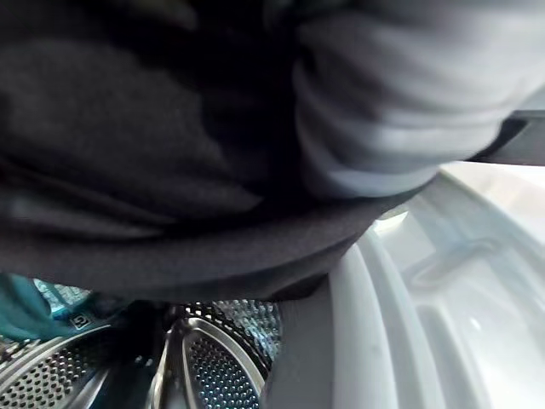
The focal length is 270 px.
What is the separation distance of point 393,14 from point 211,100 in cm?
4.2

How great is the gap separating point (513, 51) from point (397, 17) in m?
0.020

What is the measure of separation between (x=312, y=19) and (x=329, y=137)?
21mm

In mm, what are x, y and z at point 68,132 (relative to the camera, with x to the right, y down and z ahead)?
(-48, -20, 62)

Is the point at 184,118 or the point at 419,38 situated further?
the point at 184,118

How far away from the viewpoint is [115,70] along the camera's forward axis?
6.1 centimetres

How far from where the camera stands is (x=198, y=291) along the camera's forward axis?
0.073 meters

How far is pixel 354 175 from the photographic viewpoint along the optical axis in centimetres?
6.1

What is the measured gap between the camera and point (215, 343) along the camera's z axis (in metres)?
0.507

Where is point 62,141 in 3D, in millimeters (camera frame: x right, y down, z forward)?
(-50, -18, 61)

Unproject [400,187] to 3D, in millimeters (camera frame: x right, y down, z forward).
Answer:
(30, -8, 64)

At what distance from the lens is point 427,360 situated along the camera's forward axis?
2.70 inches

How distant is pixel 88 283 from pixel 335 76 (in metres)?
0.077

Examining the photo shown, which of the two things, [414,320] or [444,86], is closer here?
[444,86]

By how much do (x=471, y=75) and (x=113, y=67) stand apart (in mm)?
72

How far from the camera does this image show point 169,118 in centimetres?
6.5

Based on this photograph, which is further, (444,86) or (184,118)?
(184,118)

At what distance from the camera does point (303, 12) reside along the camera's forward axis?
0.046 m

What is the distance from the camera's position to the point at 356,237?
7.1cm

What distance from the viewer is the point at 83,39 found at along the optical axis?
58mm

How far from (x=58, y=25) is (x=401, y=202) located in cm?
8.8
